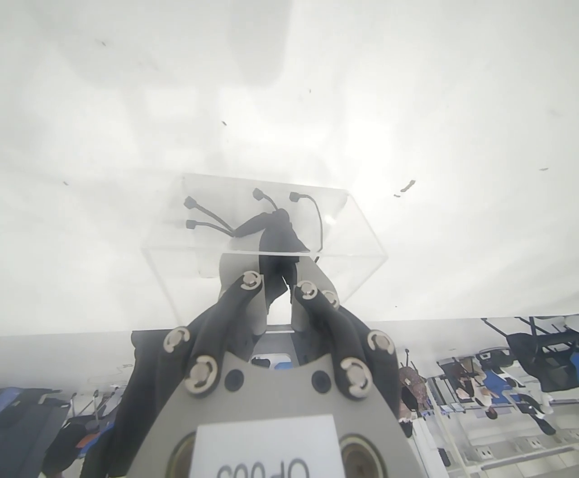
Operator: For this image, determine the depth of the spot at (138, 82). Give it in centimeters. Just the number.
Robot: 6.7
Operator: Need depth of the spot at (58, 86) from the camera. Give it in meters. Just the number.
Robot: 0.066
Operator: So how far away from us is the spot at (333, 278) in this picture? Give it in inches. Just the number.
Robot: 7.0
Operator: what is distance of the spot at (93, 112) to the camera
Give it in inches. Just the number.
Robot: 2.8
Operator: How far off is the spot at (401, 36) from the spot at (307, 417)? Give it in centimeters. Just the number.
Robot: 11.7
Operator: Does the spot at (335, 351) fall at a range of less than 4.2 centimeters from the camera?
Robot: No
